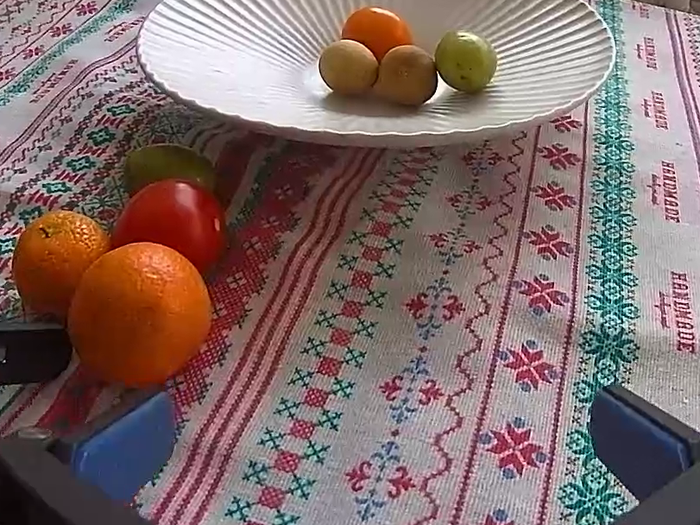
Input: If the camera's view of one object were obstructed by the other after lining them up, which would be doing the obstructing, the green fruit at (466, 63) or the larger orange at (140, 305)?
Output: the larger orange
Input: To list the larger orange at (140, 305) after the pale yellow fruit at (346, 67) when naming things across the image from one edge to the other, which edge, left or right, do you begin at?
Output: right
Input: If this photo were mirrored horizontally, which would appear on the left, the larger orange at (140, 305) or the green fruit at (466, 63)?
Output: the green fruit
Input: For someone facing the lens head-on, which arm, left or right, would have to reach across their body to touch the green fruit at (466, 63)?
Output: right
